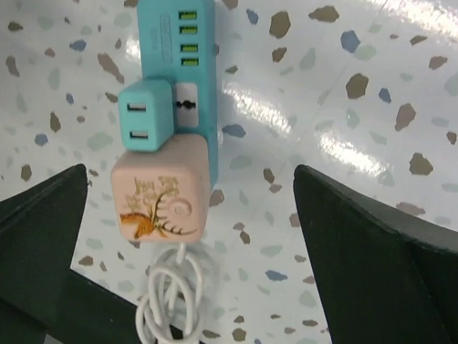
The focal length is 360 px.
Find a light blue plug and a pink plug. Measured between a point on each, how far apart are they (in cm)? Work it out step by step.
Light blue plug: at (145, 102), depth ≈ 22.0 cm
Pink plug: at (161, 189), depth ≈ 22.0 cm
Offset in the image plane ≈ 5.4 cm
Depth offset = 22.0 − 22.0 = 0.0 cm
Total distance = √(offset in the image plane² + depth offset²) = √(5.4² + 0.0²) = 5.4 cm
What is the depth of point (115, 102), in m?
0.31
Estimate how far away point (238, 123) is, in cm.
29.0
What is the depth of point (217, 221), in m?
0.33
